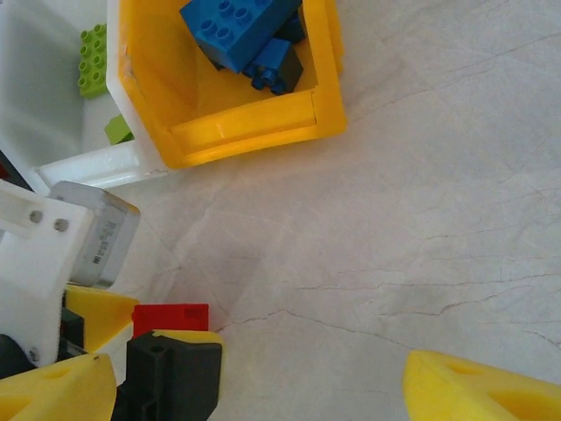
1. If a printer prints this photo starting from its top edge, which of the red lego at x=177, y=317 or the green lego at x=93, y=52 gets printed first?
the green lego
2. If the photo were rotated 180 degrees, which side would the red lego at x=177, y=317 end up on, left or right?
right
